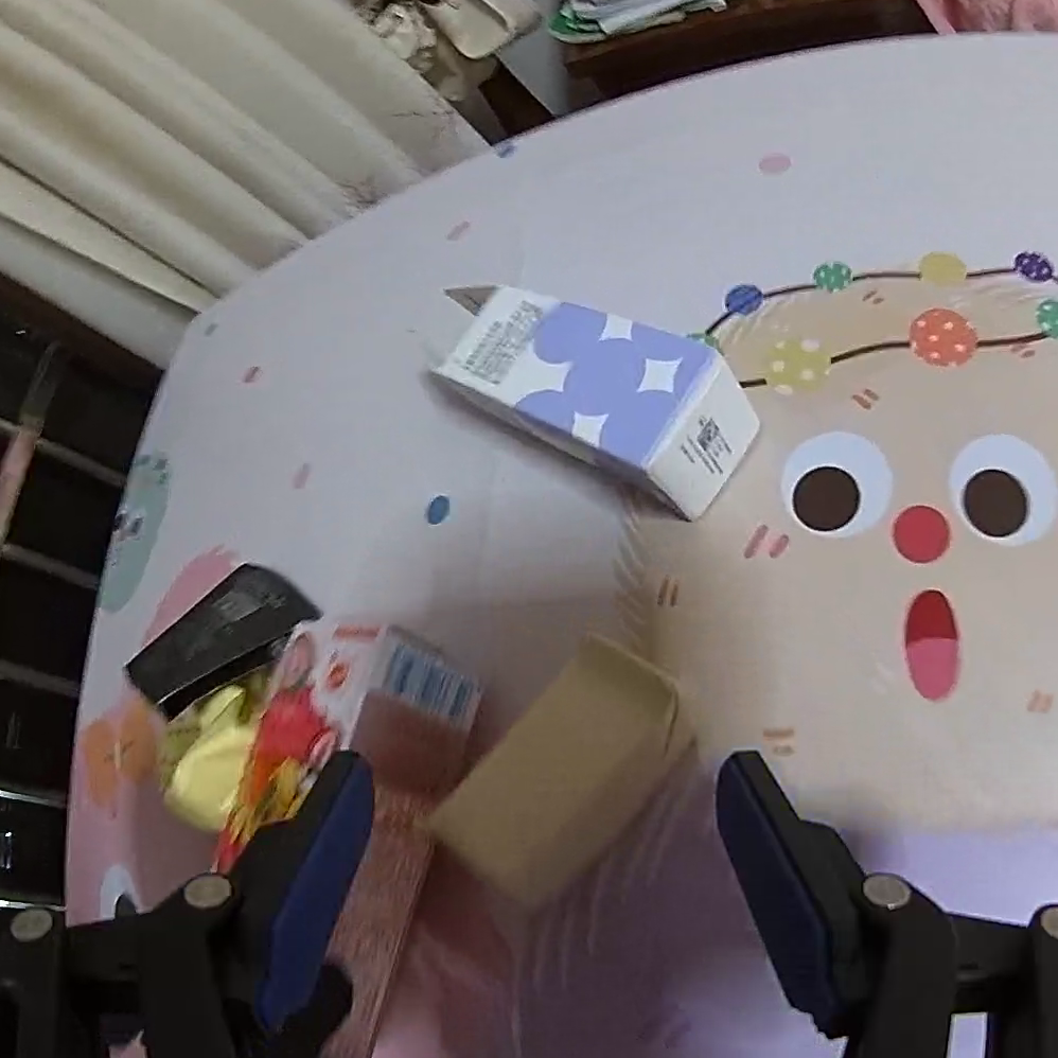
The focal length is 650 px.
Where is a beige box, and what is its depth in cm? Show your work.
Pixel: (570, 774)
Endpoints: (471, 878), (664, 674)
Size in pixels = sqrt((664 - 471)^2 + (878 - 674)^2) = 281 px
True size: about 5.7 cm
Depth = focal length * true size / size in pixels = 650 * 5.7 / 281 = 13.2 cm
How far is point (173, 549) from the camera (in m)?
0.32
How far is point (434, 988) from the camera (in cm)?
16.8
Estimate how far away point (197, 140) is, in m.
0.39
